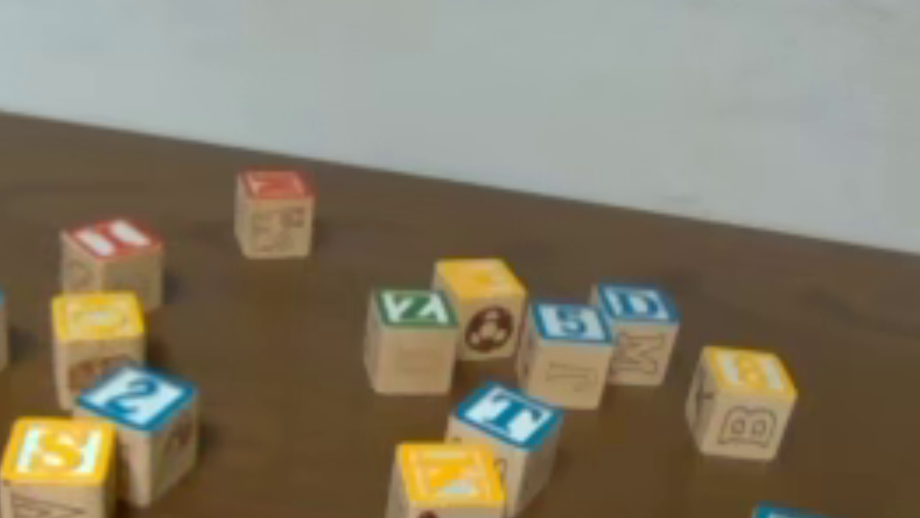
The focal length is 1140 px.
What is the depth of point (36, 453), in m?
0.330
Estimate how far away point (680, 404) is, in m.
0.457
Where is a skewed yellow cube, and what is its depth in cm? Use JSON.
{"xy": [54, 481], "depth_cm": 32.2}
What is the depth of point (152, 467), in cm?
35.4
